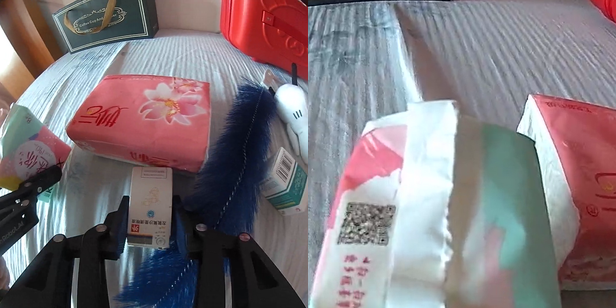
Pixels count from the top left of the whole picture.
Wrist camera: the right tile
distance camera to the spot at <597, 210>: 121 millimeters.
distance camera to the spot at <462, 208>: 69 millimeters.
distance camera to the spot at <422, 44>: 294 millimeters.
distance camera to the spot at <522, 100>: 250 millimeters.
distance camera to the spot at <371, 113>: 219 millimeters.
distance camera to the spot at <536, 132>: 161 millimeters.
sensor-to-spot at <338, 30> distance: 304 millimeters.
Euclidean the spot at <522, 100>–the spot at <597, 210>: 141 millimeters.
